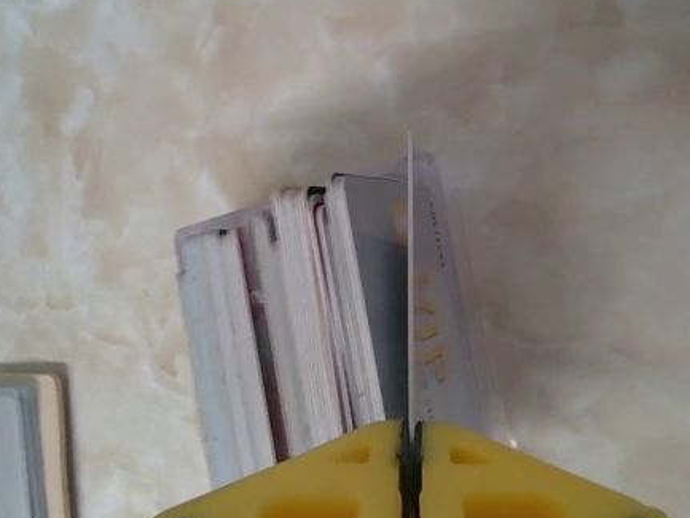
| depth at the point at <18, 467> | 311 millimetres |
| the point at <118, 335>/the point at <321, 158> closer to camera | the point at <321, 158> |
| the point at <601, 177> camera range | 177 millimetres |
